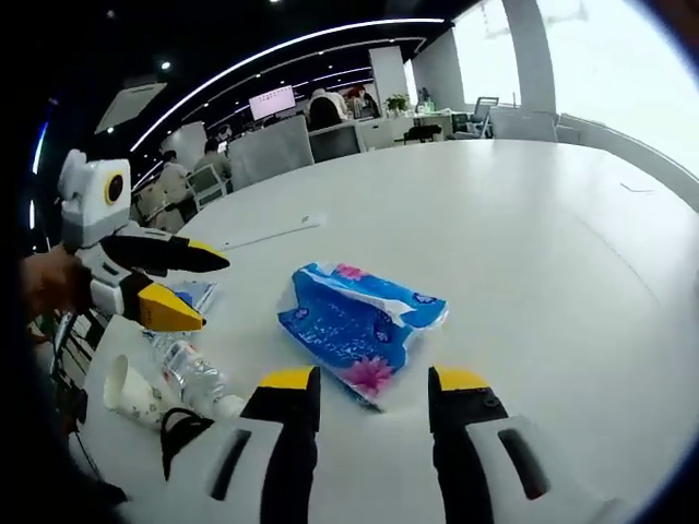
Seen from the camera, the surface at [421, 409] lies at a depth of 147 mm.
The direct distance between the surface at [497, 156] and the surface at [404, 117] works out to 2626 mm.
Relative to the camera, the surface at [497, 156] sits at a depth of 604 mm.
